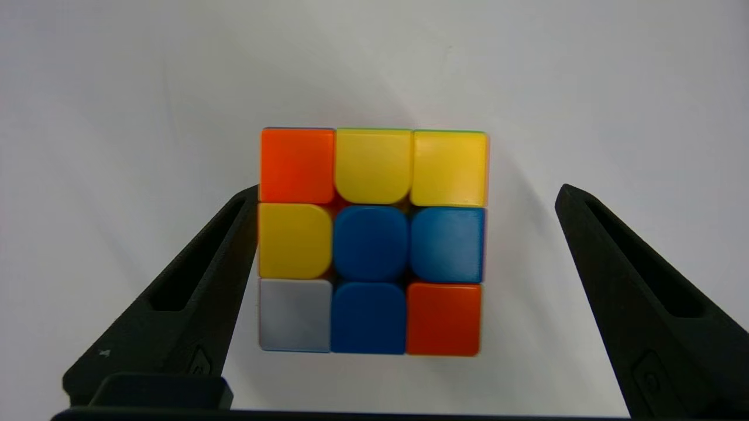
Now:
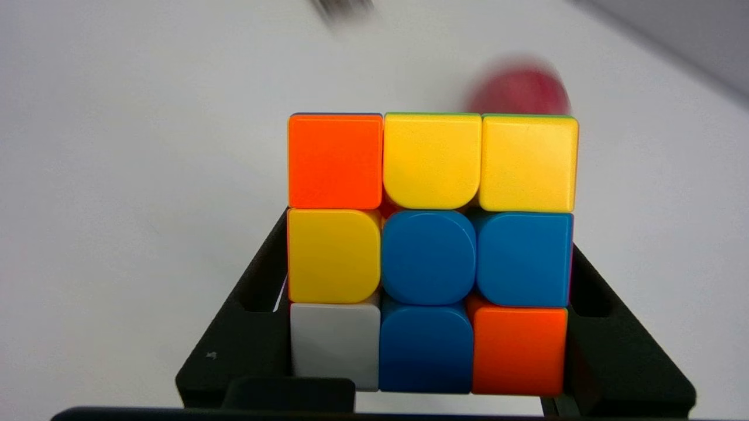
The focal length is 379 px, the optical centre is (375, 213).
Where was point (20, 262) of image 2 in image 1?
[56, 328]
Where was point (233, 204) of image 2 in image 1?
hidden
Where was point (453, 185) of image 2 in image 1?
moved
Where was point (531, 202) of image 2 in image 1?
moved
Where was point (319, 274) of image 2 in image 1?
moved
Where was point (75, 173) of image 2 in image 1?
[173, 184]
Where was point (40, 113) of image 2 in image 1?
[131, 34]
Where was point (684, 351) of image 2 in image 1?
out of view
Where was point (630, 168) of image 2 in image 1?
out of view
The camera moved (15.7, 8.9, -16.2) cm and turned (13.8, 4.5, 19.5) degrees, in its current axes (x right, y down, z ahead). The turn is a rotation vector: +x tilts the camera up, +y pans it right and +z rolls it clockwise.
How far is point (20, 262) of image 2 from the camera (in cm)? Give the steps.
In image 1: (56, 328)
Lens distortion: small
Without the rotation = (56, 328) rotated by (-13.8, -4.5, -19.5) degrees = (33, 588)
Parallax in y = 588 - 262 = 326 px
Pixels from centre = 588 - 213 = 375 px
Depth = (focal length * move down - pixels from centre * move ahead) / parallax = (379 * 8.9 - 375 * (-16.2)) / 326 = (3373.1 - (-6075)) / 326 = 9448.1 / 326 = 29.0 cm
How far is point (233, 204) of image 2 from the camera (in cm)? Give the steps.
In image 1: hidden, so can't triangulate
Depth ~ 30.7 cm
